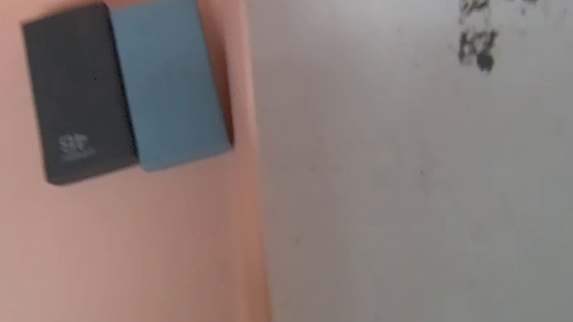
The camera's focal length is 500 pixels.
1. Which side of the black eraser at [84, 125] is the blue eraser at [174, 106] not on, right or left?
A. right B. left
B
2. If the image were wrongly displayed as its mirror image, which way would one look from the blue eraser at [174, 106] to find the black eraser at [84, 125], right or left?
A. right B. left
A
